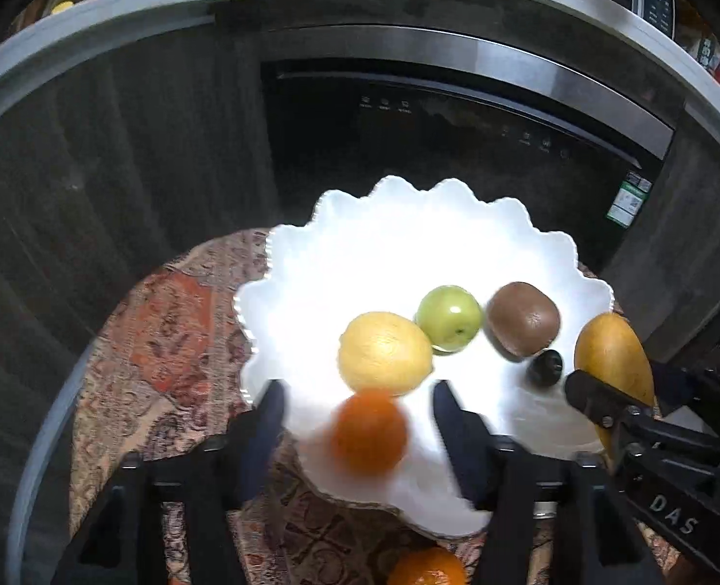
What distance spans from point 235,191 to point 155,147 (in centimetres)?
19.9

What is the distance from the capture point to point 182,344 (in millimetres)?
229

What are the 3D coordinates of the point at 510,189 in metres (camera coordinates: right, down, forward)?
(0.211, -0.147, 0.365)

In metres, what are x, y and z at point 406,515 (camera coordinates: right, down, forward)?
(0.022, 0.101, 0.108)

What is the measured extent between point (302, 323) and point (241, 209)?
1.322ft

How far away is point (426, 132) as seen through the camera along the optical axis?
35.8 centimetres

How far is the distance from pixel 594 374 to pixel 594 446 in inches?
2.84

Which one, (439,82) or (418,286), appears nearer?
(418,286)

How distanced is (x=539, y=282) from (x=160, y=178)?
468 millimetres

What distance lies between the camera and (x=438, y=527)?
0.328 ft

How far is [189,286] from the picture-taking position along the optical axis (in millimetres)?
273

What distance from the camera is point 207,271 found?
0.287m

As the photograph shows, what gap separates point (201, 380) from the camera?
20.9 centimetres

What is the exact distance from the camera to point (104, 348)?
0.717 ft

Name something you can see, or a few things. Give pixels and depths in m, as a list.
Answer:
- round green apple [450,317]: 0.199 m
- small orange mandarin [369,430]: 0.144 m
- scalloped white ceramic plate [410,250]: 0.275 m

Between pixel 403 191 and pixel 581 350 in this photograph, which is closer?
pixel 581 350

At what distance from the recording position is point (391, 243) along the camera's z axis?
27.1cm

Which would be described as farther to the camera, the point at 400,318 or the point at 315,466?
the point at 400,318
